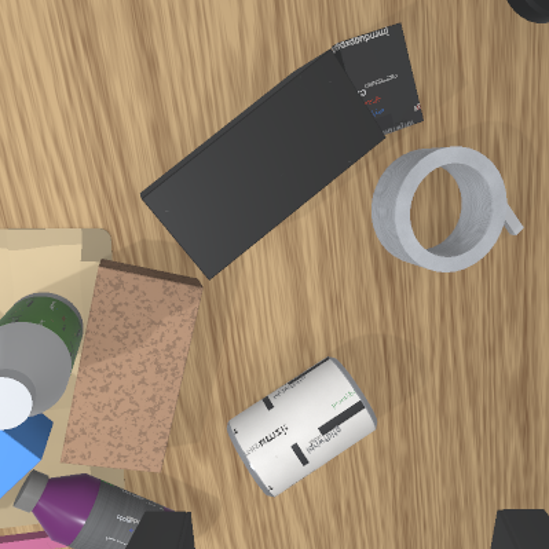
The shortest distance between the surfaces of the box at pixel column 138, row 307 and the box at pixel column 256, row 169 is 1.4 cm.
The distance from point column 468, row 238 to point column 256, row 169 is 21.7 cm.
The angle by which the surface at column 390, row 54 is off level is 0°.
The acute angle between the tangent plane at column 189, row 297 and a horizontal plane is 0°.
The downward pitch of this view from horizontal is 73°.
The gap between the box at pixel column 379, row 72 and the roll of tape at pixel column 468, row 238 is 2.2 cm.
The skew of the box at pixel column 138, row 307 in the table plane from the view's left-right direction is 76°.
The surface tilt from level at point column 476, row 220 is 90°.
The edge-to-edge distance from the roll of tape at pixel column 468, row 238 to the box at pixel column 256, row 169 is 4.6 cm.
